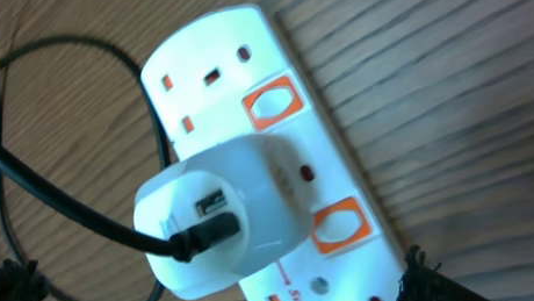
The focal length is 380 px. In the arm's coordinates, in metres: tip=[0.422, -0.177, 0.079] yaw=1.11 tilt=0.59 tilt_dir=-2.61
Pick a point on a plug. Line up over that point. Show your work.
Plug: pixel (219, 203)
Where the gripper would land: (268, 243)
Offset right in the image ≈ -0.017 m
Offset up in the image ≈ 0.011 m
Image right, in the arm's axes = (cos(yaw), sin(yaw)) = (cos(1.11), sin(1.11)) = (0.445, 0.896)
Image up, in the arm's axes = (-sin(yaw), cos(yaw)) = (-0.896, 0.445)
Move = offset right * image right + offset up * image up = -0.017 * (0.445, 0.896) + 0.011 * (-0.896, 0.445) = (-0.017, -0.010) m
Goal = tip + move = (0.422, -0.177) + (-0.017, -0.010) = (0.405, -0.187) m
Length of the move = sqrt((-0.017)^2 + (-0.010)^2) = 0.01972 m
Already lined up (within 0.02 m)? 0.01972 < 0.02, so yes
